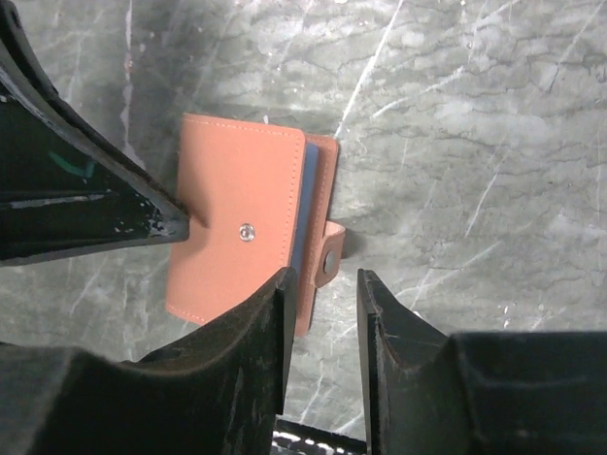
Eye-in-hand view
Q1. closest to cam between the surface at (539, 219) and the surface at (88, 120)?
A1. the surface at (539, 219)

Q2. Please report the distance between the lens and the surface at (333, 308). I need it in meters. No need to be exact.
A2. 0.22 m

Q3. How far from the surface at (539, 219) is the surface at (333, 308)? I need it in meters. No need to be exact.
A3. 0.11 m

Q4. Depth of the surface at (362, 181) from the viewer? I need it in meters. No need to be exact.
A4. 0.20 m

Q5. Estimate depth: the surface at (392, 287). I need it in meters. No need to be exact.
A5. 0.21 m

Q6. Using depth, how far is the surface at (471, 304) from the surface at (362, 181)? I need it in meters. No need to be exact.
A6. 0.08 m

